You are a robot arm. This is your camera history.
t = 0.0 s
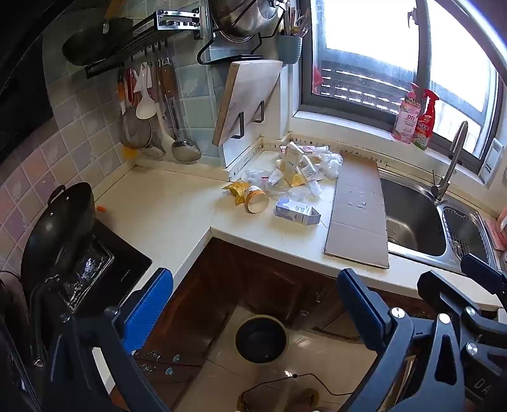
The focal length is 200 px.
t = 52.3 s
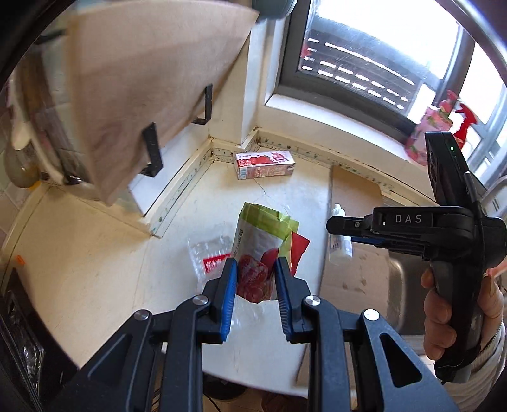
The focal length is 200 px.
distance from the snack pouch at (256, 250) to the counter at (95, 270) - 36.5 cm.
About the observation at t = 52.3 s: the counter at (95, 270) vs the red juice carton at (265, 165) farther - The red juice carton.
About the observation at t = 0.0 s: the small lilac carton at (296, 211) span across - 5.0 cm.
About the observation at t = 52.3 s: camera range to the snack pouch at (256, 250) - 12.0 cm.
